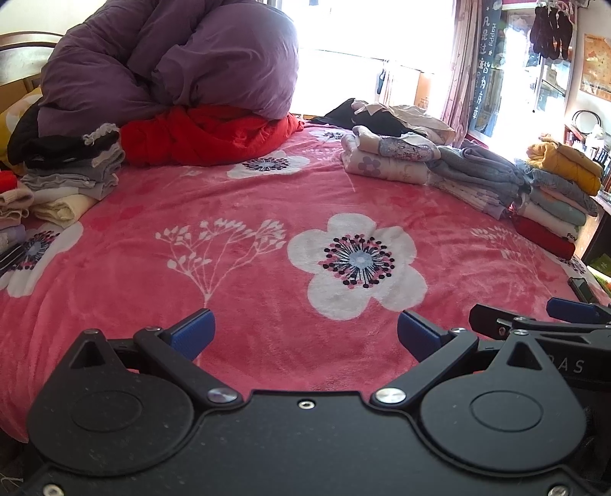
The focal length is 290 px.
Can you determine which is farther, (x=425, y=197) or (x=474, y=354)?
(x=425, y=197)

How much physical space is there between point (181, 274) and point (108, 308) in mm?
111

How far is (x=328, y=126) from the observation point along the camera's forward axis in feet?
3.91

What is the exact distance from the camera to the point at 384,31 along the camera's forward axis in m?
2.59

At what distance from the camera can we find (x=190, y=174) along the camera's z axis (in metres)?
0.60

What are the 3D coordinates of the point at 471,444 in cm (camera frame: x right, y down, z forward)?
(3.3, 4.0, 4.0)

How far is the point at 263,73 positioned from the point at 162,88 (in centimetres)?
30.8

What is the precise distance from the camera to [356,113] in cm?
114.1

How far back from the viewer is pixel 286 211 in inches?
19.66

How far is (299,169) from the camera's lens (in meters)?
0.65

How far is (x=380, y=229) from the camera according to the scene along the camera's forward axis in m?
0.48

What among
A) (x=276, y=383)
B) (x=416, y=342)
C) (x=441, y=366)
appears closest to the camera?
(x=441, y=366)

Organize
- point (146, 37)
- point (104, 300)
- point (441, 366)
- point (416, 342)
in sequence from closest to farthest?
1. point (441, 366)
2. point (416, 342)
3. point (104, 300)
4. point (146, 37)

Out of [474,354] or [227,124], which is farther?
[227,124]

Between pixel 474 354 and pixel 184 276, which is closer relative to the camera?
pixel 474 354

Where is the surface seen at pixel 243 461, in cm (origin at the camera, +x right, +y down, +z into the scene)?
(-1.2, 4.0, 4.1)

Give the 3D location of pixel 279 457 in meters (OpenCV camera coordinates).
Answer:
(-0.005, 0.040, 0.042)

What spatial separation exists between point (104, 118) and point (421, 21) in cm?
354.2

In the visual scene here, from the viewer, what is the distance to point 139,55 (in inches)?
22.14

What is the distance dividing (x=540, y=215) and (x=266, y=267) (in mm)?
623

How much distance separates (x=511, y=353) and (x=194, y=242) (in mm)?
412

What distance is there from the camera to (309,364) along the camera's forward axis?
0.27m

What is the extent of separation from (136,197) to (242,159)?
0.953 ft
